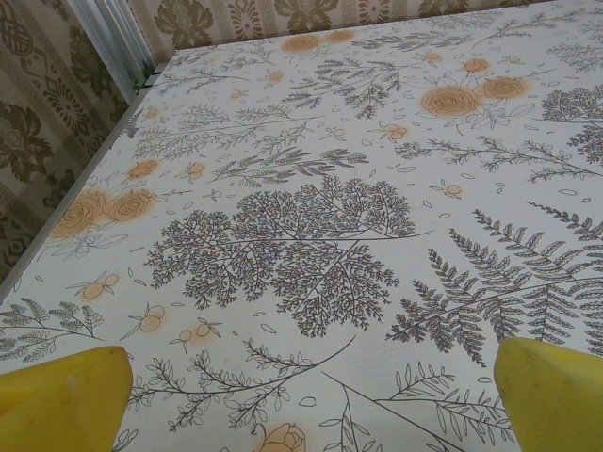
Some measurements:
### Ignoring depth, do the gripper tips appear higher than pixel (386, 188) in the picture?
Nope

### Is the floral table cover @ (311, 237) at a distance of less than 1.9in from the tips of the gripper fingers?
Nope

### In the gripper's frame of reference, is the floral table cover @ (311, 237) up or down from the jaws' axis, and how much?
1.0in down

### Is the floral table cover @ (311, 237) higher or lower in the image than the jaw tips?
Higher

